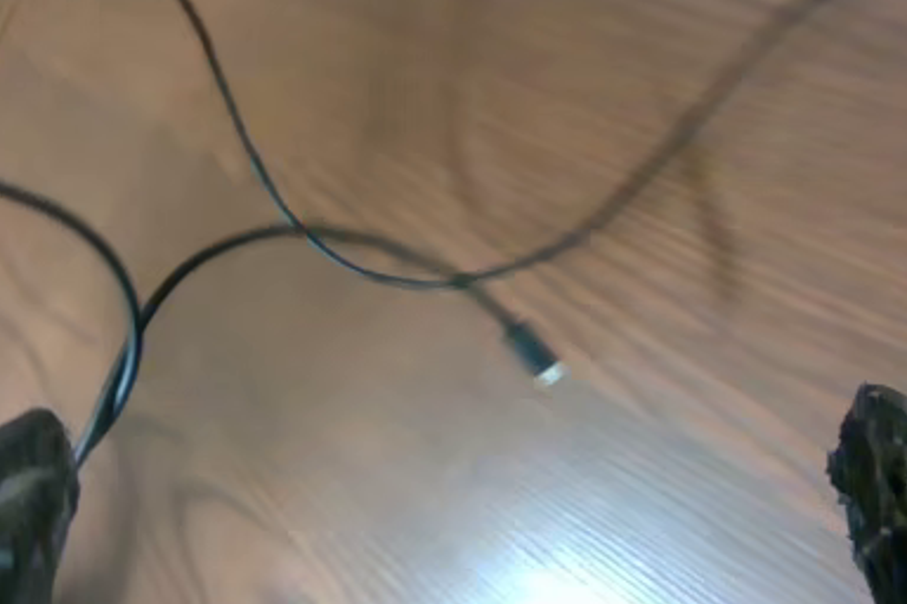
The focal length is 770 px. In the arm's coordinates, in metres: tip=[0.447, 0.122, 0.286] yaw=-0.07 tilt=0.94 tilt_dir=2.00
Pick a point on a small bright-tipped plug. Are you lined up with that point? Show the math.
Small bright-tipped plug: pixel (527, 364)
Where the gripper would land if it went straight down: (808, 484)
Gap right in the image: about -0.130 m
Gap up in the image: about 0.061 m
Image right, in the arm's axes = (cos(yaw), sin(yaw)) = (cos(-0.07), sin(-0.07)) = (0.998, -0.070)
Image up, in the arm's axes = (-sin(yaw), cos(yaw)) = (0.070, 0.998)
Move = gap right * image right + gap up * image up = -0.130 * (0.998, -0.070) + 0.061 * (0.070, 0.998) = (-0.125, 0.070) m
Target = tip + move = (0.447, 0.122) + (-0.125, 0.070) = (0.322, 0.192) m
Distance to move = sqrt((-0.125)^2 + 0.070^2) = 0.143 m
Lined up (within 0.02 m)? 0.143 >= 0.02, so no
